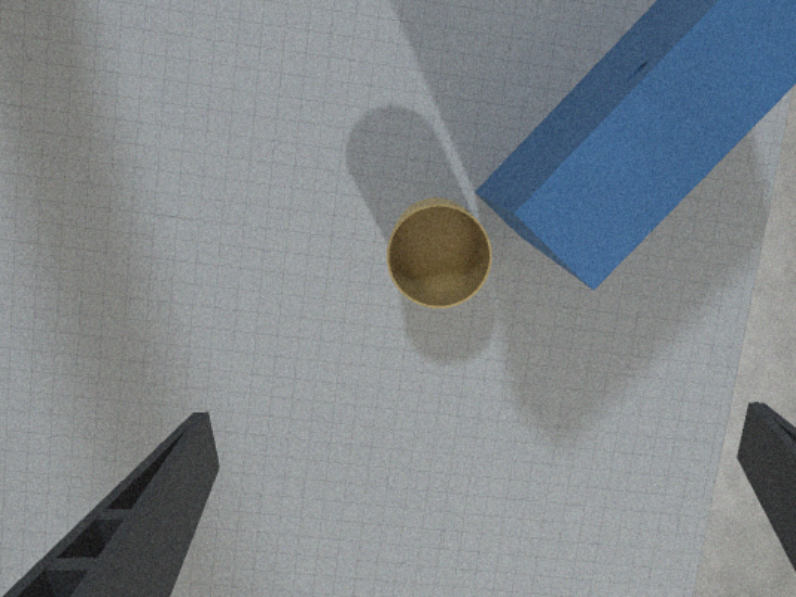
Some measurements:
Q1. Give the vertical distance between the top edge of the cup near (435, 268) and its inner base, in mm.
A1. 53

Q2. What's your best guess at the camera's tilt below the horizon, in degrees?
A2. 78

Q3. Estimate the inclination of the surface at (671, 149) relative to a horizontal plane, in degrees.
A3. 0

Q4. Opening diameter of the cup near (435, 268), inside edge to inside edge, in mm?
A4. 47

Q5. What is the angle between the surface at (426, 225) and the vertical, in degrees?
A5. 90

